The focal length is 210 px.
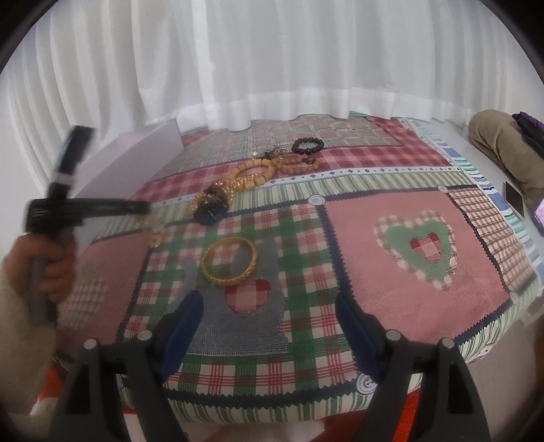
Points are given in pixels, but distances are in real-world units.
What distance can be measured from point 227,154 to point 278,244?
29.0 centimetres

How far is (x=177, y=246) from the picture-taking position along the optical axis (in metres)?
0.265

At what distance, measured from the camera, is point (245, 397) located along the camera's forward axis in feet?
0.428

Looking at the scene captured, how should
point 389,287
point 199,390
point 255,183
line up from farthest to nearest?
1. point 255,183
2. point 389,287
3. point 199,390

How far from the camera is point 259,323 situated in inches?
7.15

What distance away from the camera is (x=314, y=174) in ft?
1.084

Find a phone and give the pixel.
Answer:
[513, 202]

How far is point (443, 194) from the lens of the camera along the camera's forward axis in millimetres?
261

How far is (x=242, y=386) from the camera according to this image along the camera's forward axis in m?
0.139

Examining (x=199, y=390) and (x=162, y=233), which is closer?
(x=199, y=390)

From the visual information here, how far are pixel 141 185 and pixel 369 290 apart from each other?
1.593ft

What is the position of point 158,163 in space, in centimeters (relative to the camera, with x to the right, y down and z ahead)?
(-27.1, -17.5, 44.1)

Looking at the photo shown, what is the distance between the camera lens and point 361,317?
0.085 metres

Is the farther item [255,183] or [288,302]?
[255,183]

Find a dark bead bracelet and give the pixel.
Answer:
(306, 146)

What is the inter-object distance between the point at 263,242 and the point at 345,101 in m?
0.492

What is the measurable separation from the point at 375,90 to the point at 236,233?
59.2 centimetres

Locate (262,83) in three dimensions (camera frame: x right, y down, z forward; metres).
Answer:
(-0.018, -0.431, 0.483)

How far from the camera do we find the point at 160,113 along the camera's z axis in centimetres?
53.6
